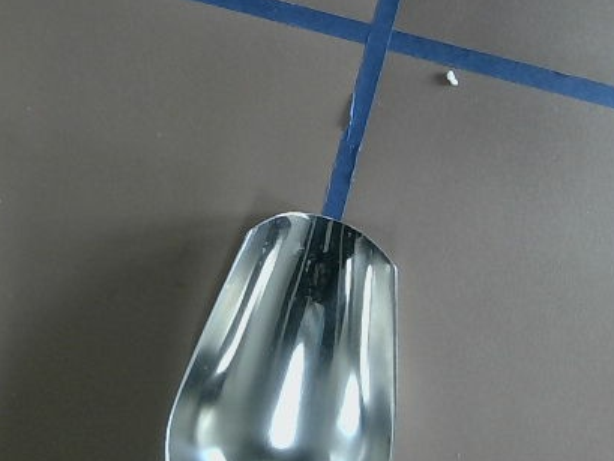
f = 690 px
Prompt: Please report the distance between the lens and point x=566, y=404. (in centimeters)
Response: 35.1cm from the camera.

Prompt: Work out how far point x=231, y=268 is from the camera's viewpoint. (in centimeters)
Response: It's about 32.5cm away.

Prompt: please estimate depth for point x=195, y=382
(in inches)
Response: Point x=195, y=382 sits about 12.3in away.

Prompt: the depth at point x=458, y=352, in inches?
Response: The depth is 13.6in.

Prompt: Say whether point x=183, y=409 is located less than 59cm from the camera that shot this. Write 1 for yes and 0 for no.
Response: 1

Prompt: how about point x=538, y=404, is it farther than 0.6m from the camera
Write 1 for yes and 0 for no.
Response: 0

